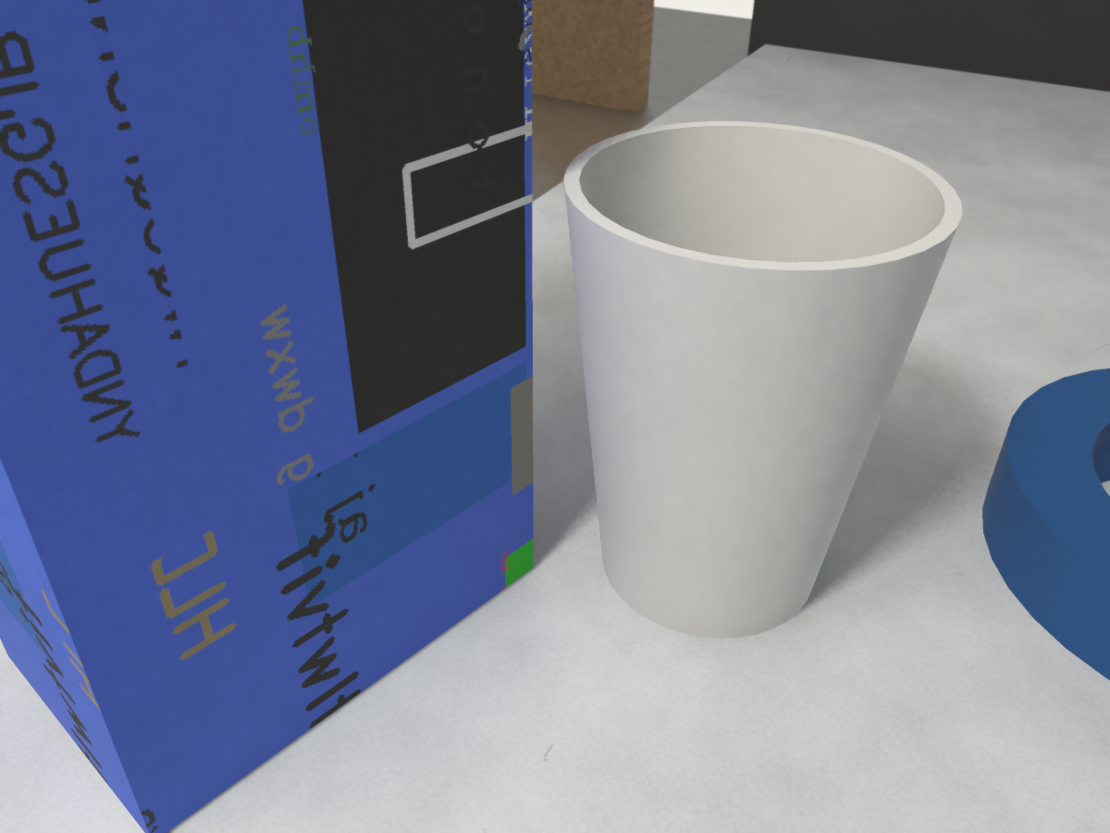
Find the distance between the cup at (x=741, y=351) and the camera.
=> about 16.9 centimeters
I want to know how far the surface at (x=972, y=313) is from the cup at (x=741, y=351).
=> about 22.0 centimeters
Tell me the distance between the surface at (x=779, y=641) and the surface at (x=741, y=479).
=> about 5.3 centimeters
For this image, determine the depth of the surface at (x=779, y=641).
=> about 22.2 centimeters
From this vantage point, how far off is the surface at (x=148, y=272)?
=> about 13.3 centimeters
